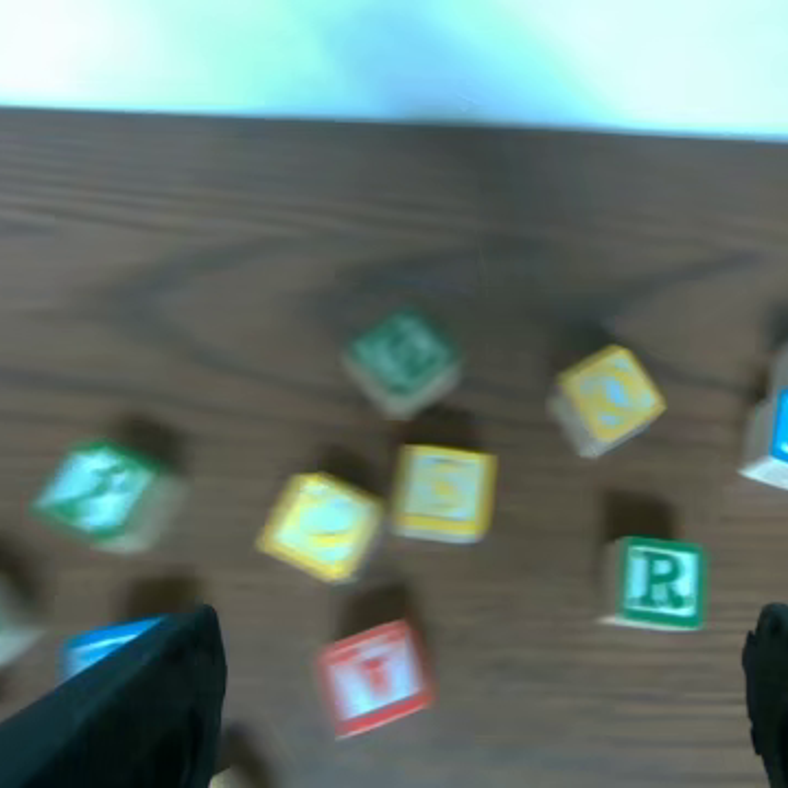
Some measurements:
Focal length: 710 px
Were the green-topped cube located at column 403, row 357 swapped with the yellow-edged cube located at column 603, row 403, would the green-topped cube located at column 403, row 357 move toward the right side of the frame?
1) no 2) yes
2
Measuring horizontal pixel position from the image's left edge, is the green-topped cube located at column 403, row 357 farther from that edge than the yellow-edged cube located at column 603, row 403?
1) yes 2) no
2
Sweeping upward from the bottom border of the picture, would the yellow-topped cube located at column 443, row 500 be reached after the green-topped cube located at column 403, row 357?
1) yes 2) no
2
